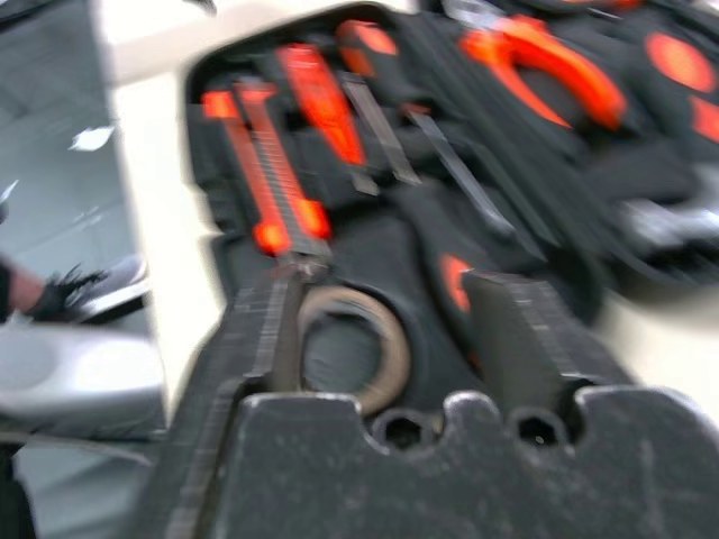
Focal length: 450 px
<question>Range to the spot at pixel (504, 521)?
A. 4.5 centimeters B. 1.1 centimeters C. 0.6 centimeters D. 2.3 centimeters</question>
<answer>A. 4.5 centimeters</answer>
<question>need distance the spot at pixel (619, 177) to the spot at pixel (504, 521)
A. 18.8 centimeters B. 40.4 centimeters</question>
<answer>A. 18.8 centimeters</answer>
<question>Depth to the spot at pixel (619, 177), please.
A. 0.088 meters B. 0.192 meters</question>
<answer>B. 0.192 meters</answer>
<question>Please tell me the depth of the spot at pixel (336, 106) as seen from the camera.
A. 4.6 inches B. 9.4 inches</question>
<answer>B. 9.4 inches</answer>
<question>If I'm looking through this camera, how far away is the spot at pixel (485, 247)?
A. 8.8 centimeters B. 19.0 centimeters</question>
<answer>B. 19.0 centimeters</answer>
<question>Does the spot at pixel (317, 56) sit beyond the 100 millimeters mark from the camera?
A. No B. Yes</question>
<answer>B. Yes</answer>
